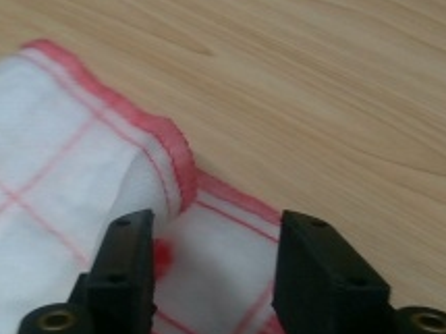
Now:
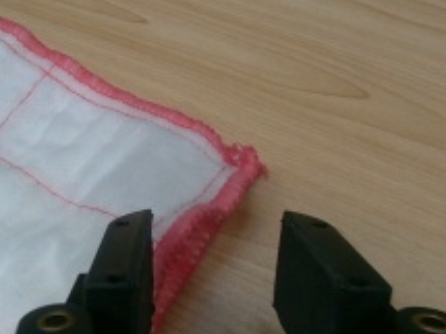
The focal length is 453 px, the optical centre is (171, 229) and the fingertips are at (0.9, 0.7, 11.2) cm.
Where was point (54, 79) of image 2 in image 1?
[106, 123]
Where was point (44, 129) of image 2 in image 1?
[90, 185]
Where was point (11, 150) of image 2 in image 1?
[49, 209]
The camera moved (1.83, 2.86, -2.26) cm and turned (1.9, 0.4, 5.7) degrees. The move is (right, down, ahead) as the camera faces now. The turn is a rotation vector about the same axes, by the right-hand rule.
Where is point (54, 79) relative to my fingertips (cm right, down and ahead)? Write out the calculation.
Same point in image 1: (106, 123)
Lens distortion: small
With the camera's turn undone = (106, 123) rotated by (-1.9, -0.4, -5.7) degrees = (94, 146)
Shift in y = 146 - 79 = 67 px
Pixels from centre = 146 - 229 = -83 px
Depth = (focal length * move down - pixels from centre * move ahead) / shift = (453 * 2.86 - (-83) * (-2.26)) / 67 = (1295.58 - 187.58) / 67 = 1108 / 67 = 16.5 cm
Right of the camera = (x - centre x) * depth / focal length = (54 - 171) * 16.5 / 453 = -4.3 cm
Down from the camera = (y - centre y) * depth / focal length = (79 - 229) * 16.5 / 453 = -5.5 cm
Offset = (right, down, depth) - fingertips = (-4.3, -5.5, 16.5) - (0.9, 0.7, 11.2) = (-5.2, -6.2, 5.3) cm
Between the fingers? no
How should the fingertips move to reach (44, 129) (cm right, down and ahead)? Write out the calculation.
Same point in image 1: (90, 185)
Lens distortion: small
With the camera's turn undone = (90, 185) rotated by (-1.9, -0.4, -5.7) degrees = (84, 208)
Shift in y = 208 - 129 = 79 px
Pixels from centre = 208 - 229 = -21 px
Depth = (focal length * move down - pixels from centre * move ahead) / shift = (453 * 2.86 - (-21) * (-2.26)) / 79 = (1295.58 - 47.46) / 79 = 1248.12 / 79 = 15.8 cm
Right of the camera = (x - centre x) * depth / focal length = (44 - 171) * 15.8 / 453 = -4.4 cm
Down from the camera = (y - centre y) * depth / focal length = (129 - 229) * 15.8 / 453 = -3.5 cm
Offset = (right, down, depth) - fingertips = (-4.4, -3.5, 15.8) - (0.9, 0.7, 11.2) = (-5.3, -4.2, 4.6) cm
Between the fingers? no
